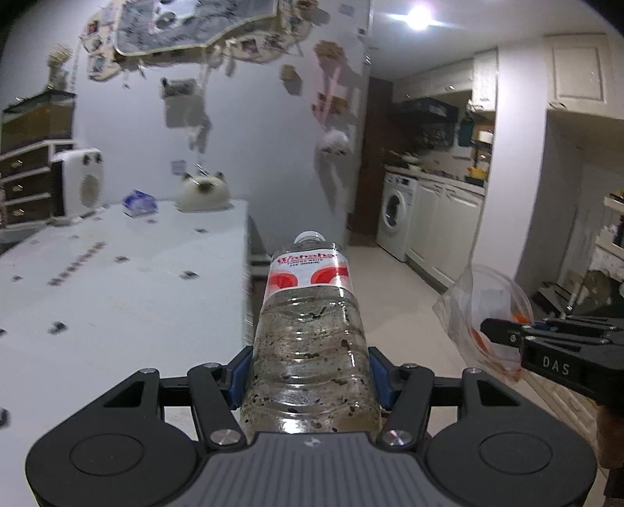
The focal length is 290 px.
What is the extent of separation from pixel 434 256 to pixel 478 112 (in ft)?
4.016

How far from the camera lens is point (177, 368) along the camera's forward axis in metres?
0.253

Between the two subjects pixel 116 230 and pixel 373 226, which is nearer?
pixel 116 230

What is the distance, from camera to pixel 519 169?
127.4cm

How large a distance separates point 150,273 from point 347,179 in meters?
0.863

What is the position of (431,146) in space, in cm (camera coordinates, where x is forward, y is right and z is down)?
(281.1, 134.8, -155.2)

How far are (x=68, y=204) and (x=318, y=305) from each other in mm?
919

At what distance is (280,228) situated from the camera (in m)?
1.120

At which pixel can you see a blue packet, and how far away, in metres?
[139,203], 0.748 metres

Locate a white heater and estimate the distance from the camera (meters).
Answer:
(84, 181), 0.679 meters

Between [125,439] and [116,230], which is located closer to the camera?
[125,439]

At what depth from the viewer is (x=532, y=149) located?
114.5 cm

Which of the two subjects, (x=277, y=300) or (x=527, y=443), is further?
(x=277, y=300)

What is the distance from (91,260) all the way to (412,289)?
216.4 cm

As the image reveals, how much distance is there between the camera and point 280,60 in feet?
2.708

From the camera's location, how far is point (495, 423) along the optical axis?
5.7cm

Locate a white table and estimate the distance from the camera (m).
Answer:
[117, 296], 0.353 m

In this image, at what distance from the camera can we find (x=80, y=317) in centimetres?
29.4

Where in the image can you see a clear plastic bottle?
(308, 332)

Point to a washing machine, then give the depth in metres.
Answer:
(396,215), 2.763 metres

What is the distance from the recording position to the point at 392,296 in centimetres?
208.6

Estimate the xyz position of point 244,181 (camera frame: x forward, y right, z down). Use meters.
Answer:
(1.016, -0.247, -0.384)
